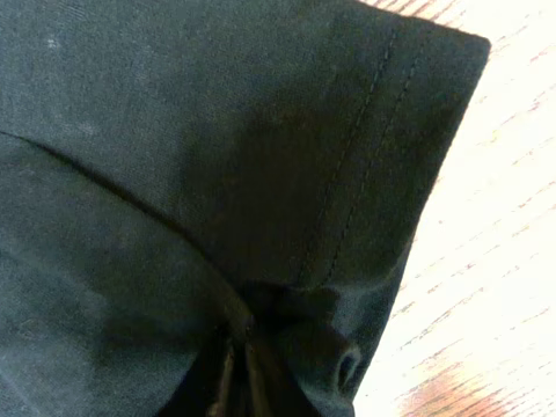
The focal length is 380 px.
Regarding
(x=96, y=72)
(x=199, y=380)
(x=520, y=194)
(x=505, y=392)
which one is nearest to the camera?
(x=199, y=380)

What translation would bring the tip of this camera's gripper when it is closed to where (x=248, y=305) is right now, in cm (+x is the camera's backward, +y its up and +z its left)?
(-2.4, 0.4, -0.1)

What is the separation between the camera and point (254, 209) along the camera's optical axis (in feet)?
0.369

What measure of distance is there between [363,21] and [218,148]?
2.00 inches

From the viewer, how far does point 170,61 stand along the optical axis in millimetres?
98

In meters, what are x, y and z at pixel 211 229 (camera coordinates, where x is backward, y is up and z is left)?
(-0.113, -0.007, 0.020)

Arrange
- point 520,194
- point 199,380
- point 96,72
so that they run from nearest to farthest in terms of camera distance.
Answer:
point 199,380 → point 96,72 → point 520,194

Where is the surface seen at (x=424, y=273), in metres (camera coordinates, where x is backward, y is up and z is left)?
(-0.127, -0.021, -0.047)

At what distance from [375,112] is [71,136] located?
0.086 metres

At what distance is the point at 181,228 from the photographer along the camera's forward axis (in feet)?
0.369

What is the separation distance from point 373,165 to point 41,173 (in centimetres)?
9.7

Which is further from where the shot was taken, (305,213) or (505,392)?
(505,392)

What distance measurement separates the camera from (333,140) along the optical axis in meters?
0.108

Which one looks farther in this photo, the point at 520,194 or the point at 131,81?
the point at 520,194

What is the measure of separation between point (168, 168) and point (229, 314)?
48 millimetres

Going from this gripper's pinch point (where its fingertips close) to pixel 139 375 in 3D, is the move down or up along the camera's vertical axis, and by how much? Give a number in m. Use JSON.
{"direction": "down", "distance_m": 0.021}

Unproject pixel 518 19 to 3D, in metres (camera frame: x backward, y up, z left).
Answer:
(-0.105, 0.050, -0.063)

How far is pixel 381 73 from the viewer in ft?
0.341

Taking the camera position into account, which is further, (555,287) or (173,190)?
(555,287)

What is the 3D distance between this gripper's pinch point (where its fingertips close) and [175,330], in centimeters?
3.2

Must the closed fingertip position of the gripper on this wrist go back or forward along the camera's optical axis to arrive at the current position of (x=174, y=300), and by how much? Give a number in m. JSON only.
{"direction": "forward", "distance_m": 0.019}

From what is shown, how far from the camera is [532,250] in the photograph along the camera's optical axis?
0.127m

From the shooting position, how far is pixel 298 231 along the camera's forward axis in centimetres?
11.3

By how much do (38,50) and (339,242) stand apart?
100 mm

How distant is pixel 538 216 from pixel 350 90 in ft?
0.234

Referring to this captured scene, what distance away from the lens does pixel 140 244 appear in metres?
0.110

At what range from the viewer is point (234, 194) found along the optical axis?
0.111m
